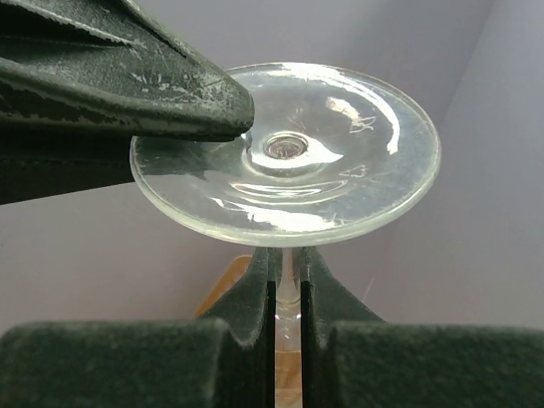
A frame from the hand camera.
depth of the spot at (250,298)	9.1 centimetres
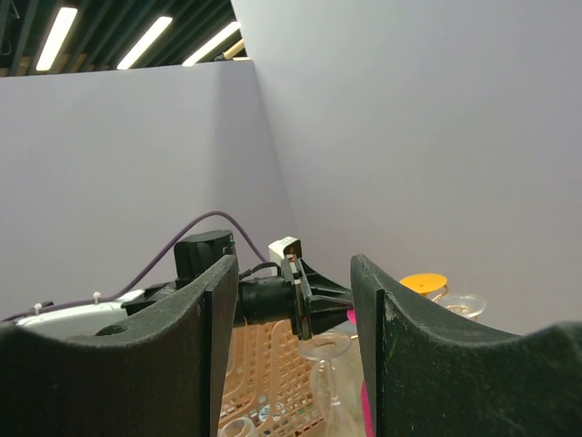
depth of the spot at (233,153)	107.7 centimetres
